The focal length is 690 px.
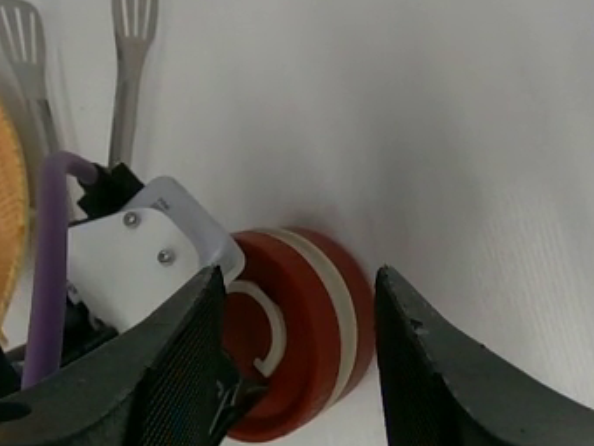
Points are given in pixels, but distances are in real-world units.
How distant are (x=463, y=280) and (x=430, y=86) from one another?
113 mm

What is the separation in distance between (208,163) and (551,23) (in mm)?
239

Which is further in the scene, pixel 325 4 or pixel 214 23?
pixel 214 23

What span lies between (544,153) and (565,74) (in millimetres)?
43

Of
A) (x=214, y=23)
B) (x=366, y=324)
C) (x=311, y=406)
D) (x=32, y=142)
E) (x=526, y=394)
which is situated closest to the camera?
(x=526, y=394)

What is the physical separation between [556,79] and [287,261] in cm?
17.4

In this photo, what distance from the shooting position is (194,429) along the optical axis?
11.4 cm

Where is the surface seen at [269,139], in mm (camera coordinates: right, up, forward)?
(-18, 56, 450)

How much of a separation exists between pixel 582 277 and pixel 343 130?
0.162 m

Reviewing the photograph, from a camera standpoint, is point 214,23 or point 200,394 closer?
point 200,394

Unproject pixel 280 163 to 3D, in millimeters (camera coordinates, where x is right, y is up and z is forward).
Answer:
(-11, 39, 446)

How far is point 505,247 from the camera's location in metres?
0.377

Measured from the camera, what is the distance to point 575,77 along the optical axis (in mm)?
354

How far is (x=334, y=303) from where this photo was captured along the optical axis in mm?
372

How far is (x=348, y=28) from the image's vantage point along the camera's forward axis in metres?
0.418

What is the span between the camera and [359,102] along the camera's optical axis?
16.41 inches

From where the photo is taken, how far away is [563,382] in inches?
14.40

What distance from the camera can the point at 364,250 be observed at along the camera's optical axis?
1.377ft

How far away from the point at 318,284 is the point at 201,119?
169mm

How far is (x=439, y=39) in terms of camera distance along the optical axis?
0.389 metres

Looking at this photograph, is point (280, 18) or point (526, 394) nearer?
point (526, 394)

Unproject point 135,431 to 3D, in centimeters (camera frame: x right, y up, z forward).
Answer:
(-1.7, -2.2, 7.5)

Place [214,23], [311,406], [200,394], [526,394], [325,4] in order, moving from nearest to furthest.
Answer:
[526,394]
[200,394]
[311,406]
[325,4]
[214,23]
